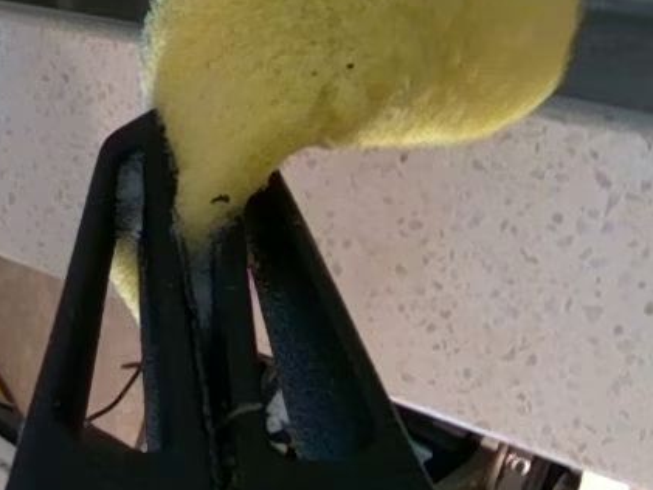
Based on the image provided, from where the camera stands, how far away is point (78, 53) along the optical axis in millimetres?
358

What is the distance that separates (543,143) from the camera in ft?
0.979

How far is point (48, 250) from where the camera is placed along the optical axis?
0.382 metres

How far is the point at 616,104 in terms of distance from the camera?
0.985 ft

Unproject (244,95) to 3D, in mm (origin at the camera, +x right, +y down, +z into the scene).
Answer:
(-10, -18, 121)

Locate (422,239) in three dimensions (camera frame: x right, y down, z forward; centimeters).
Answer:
(2.8, -0.2, 32.0)

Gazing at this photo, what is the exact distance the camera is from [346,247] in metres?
0.331

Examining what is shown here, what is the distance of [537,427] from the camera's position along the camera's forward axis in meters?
0.316

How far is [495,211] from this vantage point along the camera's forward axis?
1.012 feet

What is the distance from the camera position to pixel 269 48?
0.120m

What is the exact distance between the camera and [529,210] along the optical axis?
12.00 inches

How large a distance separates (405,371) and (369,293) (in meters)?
0.027

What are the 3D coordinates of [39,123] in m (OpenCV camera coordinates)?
(-0.110, -0.047, 0.373)
